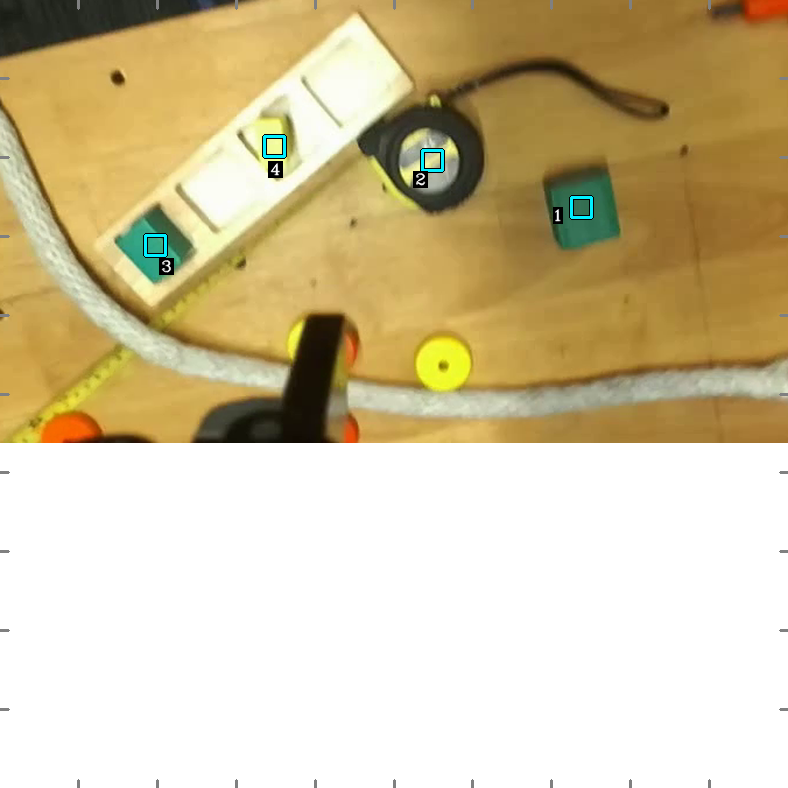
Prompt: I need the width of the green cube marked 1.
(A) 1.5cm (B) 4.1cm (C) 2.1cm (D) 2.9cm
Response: B

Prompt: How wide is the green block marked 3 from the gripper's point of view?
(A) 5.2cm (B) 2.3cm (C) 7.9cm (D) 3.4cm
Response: D

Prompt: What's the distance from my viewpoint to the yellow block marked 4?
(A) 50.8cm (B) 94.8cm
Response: A

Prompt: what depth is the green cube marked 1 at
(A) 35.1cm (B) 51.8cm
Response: B

